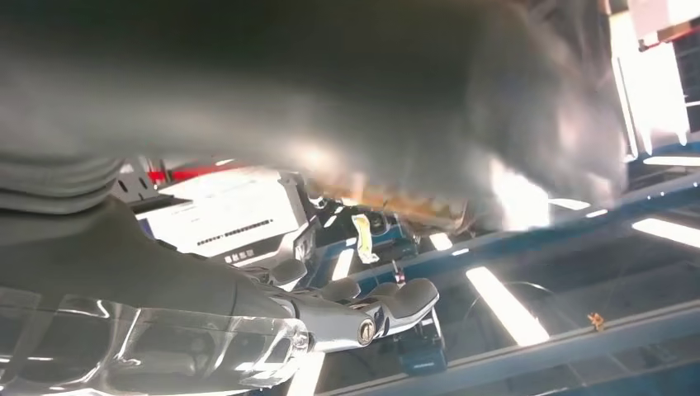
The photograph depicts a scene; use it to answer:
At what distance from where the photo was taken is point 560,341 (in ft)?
6.849

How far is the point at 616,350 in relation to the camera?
6.711ft

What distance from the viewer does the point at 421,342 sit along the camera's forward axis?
2000mm

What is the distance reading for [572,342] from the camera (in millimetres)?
2069

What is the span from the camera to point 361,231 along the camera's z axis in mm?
1981

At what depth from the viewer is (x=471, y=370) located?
2146 mm

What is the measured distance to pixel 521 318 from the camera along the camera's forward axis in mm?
2442

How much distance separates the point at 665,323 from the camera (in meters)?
1.991

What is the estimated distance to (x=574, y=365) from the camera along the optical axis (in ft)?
6.973
